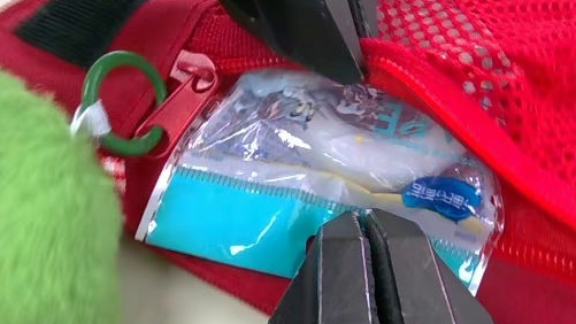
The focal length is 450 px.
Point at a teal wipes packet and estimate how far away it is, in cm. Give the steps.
Pixel: (297, 151)
Endpoints: (176, 148), (501, 220)
Size in the image = √((501 − 176)² + (220 − 148)²) = 333 px
True size ≈ 7.9 cm
Distance = focal length × true size / size in the image = 450 × 7.9 / 333 = 10.7 cm
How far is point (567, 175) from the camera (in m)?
0.104
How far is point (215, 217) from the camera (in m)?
0.106
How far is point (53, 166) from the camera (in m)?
0.083
